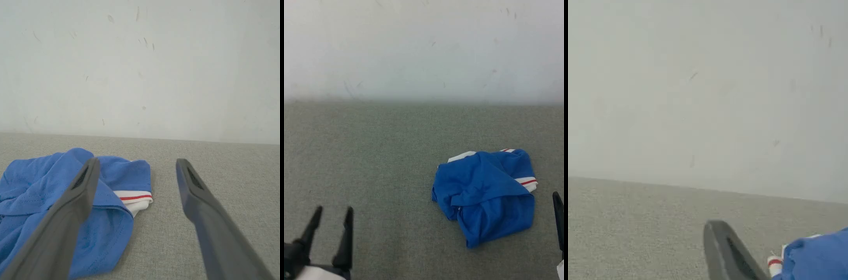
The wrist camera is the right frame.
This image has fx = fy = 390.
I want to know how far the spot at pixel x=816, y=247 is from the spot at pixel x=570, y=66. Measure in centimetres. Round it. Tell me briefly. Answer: ~38 cm
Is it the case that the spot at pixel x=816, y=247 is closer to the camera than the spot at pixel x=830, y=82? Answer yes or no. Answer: yes
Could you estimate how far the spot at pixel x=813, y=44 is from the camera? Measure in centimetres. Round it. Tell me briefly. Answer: 59 cm.
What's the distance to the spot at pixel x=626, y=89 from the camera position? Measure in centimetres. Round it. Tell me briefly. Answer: Estimated at 55 cm.
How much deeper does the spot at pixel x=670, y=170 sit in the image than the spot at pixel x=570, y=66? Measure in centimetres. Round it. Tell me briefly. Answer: 10 cm behind.
